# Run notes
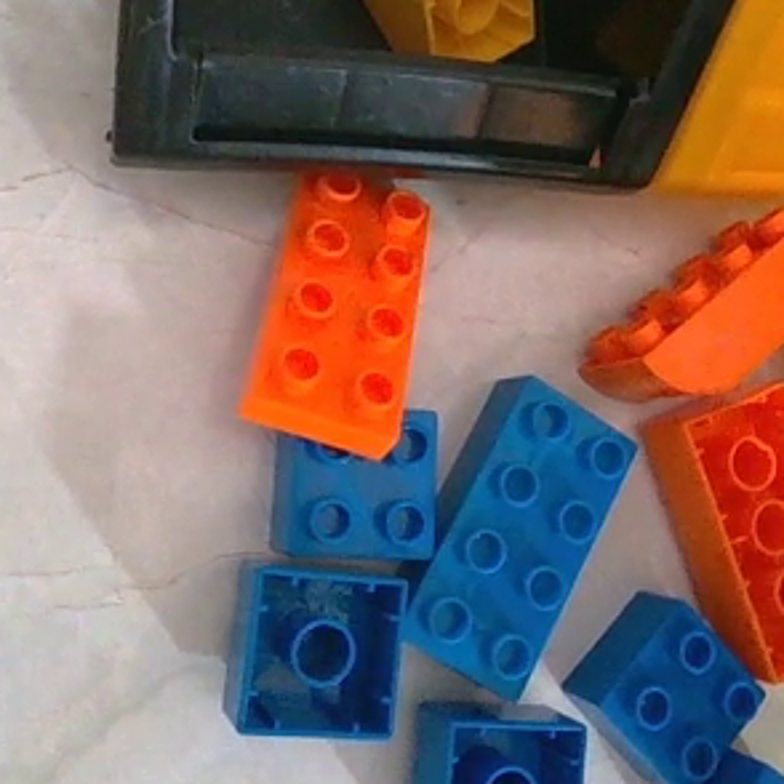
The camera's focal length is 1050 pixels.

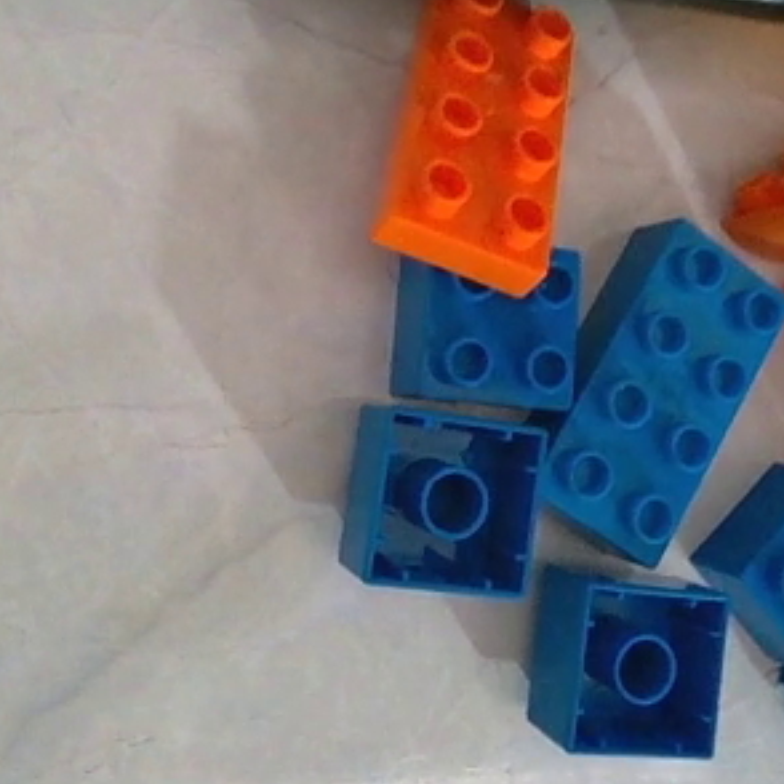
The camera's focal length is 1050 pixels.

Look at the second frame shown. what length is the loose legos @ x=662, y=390 0.062 m
